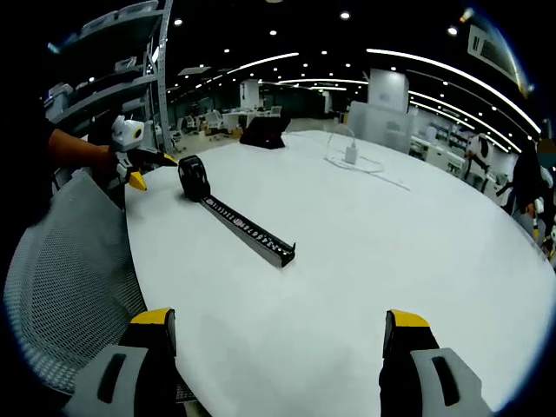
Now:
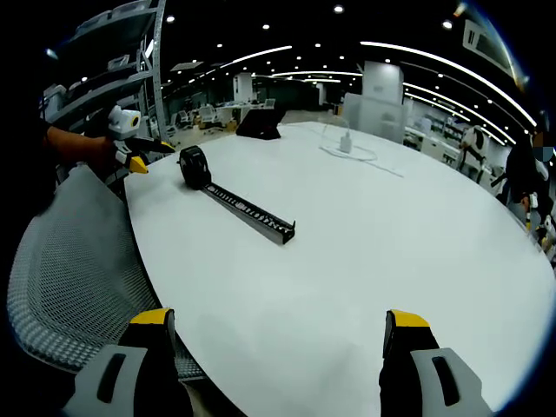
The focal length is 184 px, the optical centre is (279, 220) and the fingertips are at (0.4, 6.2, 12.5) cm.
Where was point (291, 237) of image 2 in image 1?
[291, 259]
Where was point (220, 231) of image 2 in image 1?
[216, 249]
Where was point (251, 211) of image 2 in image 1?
[249, 229]
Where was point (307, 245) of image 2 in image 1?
[308, 268]
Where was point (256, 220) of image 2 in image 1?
[254, 239]
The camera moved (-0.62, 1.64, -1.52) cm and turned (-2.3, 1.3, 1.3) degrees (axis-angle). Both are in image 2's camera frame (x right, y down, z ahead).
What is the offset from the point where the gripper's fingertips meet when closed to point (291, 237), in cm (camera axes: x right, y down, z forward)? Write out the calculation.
In image 1: (291, 259)
Lens distortion: small
With the camera's turn undone = (291, 259) rotated by (2.3, -1.3, -1.3) degrees = (288, 251)
Disparity in y = 251 - 237 = 14 px
Pixels from centre = 251 - 220 = 31 px
Depth = (focal length * move down - pixels from centre * move ahead) / disparity = (184 * 1.64 - 31 * (-1.52)) / 14 = (301.76 - (-47.12)) / 14 = 348.88 / 14 = 24.9 cm
Right of the camera = (x - centre x) * depth / focal length = (291 - 279) * 24.9 / 184 = 1.6 cm
Down from the camera = (y - centre y) * depth / focal length = (237 - 220) * 24.9 / 184 = 2.3 cm
Offset = (right, down, depth) - fingertips = (1.6, 2.3, 24.9) - (0.4, 6.2, 12.5) = (1.2, -3.9, 12.4) cm
Between the fingers? no
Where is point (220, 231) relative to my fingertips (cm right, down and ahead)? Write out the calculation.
In image 1: (216, 249)
Lens distortion: too large to triangulate
Estimated depth ≈ 25.5 cm
Right of the camera ≈ -8.6 cm
Down from the camera ≈ 1.5 cm
Offset = (right, down, depth) - fingertips = (-8.6, 1.5, 25.5) - (0.4, 6.2, 12.5) = (-9.0, -4.7, 13.0) cm
Between the fingers? no
